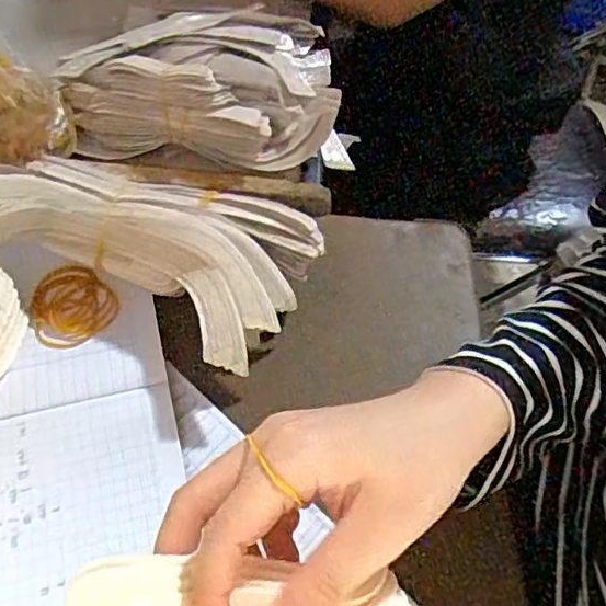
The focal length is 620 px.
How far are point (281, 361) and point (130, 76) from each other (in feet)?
0.835

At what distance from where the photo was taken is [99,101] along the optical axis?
490mm

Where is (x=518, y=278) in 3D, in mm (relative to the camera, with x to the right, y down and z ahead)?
(326, -40, 979)

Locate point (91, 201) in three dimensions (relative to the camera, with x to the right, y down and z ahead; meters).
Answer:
(-0.143, -0.069, 0.406)

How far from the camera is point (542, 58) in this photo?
0.924 m

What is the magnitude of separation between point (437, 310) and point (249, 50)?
27.8 centimetres

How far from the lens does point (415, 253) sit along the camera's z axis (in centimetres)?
48.5

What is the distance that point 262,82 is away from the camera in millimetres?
509

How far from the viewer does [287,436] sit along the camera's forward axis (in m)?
0.254

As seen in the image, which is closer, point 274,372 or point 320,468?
point 320,468

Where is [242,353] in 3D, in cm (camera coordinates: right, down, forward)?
(-3.7, 3.0, 38.0)

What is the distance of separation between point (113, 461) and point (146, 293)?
0.384 feet

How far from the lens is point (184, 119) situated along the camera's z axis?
481 mm

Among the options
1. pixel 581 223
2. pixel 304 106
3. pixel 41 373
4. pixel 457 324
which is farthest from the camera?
pixel 581 223

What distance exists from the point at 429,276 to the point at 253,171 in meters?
0.161

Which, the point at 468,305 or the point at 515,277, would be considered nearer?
the point at 468,305

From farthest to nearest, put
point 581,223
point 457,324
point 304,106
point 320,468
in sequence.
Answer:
1. point 581,223
2. point 304,106
3. point 457,324
4. point 320,468

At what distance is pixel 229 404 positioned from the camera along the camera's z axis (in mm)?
409

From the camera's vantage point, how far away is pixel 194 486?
10.33 inches

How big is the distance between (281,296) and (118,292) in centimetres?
12.0

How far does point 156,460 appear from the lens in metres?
0.381

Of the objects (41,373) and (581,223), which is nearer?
(41,373)

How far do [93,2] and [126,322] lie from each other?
430 mm
